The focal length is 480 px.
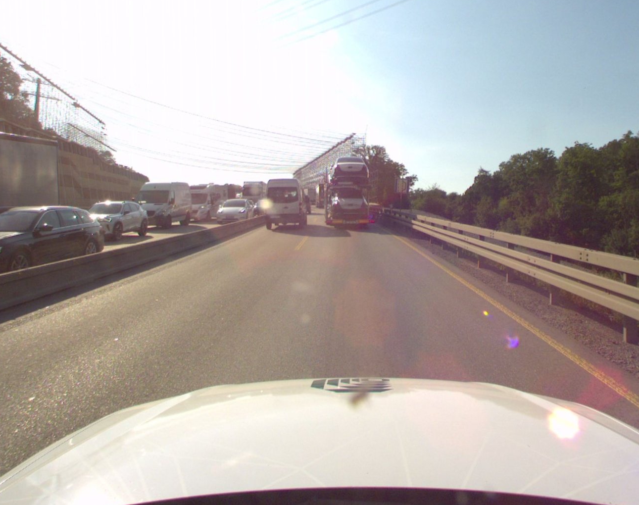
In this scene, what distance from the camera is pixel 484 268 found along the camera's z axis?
35.3 ft

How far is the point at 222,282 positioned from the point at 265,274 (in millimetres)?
1156

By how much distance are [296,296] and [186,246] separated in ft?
27.7

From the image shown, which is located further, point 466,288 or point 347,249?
point 347,249

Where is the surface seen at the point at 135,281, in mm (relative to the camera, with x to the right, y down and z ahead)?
(-3502, 508, 9546)

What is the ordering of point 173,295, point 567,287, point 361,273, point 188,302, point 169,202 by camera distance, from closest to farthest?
point 567,287 → point 188,302 → point 173,295 → point 361,273 → point 169,202

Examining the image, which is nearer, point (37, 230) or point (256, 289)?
point (256, 289)

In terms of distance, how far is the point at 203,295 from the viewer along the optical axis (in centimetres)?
796

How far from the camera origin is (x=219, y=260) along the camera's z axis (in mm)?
12596

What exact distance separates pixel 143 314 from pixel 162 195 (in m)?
22.6

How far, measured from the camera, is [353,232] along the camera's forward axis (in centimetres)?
2147

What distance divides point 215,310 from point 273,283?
86.4 inches

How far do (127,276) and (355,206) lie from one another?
15268 millimetres

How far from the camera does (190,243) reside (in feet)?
52.1

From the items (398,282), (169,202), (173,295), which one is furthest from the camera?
(169,202)

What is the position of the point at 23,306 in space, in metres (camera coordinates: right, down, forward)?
(-4.28, 0.74, 7.36)

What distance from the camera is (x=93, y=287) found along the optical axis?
28.7 feet

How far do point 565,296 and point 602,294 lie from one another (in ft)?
8.88

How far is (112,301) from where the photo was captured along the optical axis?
7680 millimetres

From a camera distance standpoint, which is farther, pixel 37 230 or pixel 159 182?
pixel 159 182

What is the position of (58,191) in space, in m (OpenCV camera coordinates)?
(-8.29, -1.95, 15.63)

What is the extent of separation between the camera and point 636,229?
6750cm

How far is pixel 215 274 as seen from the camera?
33.7 feet
